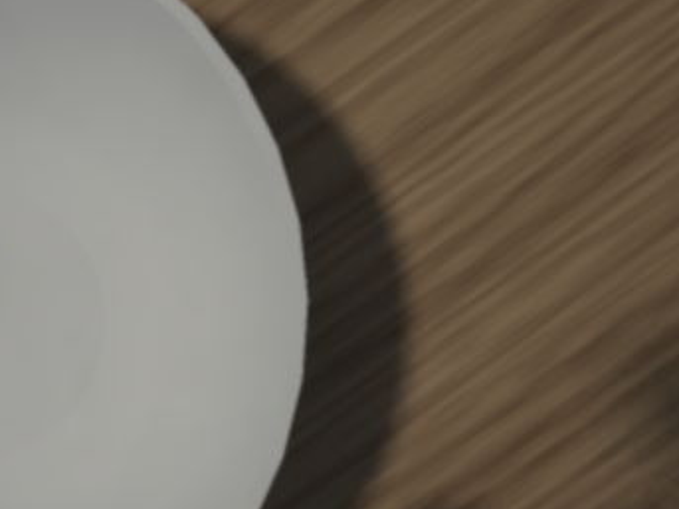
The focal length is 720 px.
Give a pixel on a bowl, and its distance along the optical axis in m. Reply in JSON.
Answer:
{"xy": [6, 397], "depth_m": 0.174}

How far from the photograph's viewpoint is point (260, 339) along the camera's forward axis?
0.488 ft

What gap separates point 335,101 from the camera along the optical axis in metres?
0.196

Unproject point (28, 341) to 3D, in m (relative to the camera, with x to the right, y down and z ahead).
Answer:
(-0.080, 0.022, 0.176)

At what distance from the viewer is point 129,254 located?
0.180 meters

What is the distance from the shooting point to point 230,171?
0.507 feet

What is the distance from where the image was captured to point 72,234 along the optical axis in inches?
7.14

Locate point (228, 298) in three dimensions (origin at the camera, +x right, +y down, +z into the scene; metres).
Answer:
(-0.025, 0.010, 0.161)

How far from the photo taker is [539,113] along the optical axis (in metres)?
0.199

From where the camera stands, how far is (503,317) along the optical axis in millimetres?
191

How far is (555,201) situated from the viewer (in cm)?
19.6
